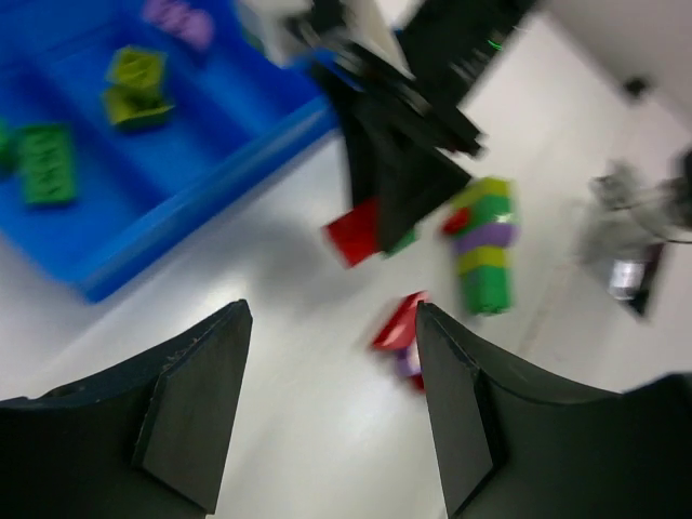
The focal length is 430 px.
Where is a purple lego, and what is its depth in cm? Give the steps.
Location: (495, 235)
Edges: (455, 242), (515, 232)
Apparent size = √((515 − 455)² + (242 − 232)²) = 61 px
Actual size ≈ 6.0 cm
Distance from the camera = focal length × actual size / apparent size = 430 × 6.0 / 61 = 42.3 cm
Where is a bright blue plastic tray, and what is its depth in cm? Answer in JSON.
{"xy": [178, 161], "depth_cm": 36.6}
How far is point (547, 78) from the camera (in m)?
0.605
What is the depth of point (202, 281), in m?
0.346
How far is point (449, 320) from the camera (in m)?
0.123
